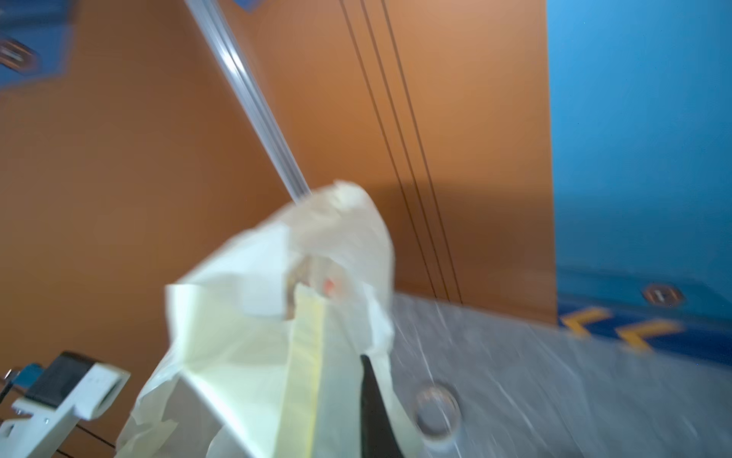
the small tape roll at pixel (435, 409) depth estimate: 0.506 m
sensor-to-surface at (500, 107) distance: 0.393 m
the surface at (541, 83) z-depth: 0.350 m
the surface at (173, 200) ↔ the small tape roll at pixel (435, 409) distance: 0.682 m
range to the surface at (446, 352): 0.589 m
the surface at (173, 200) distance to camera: 0.562 m
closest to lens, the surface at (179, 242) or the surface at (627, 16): the surface at (627, 16)
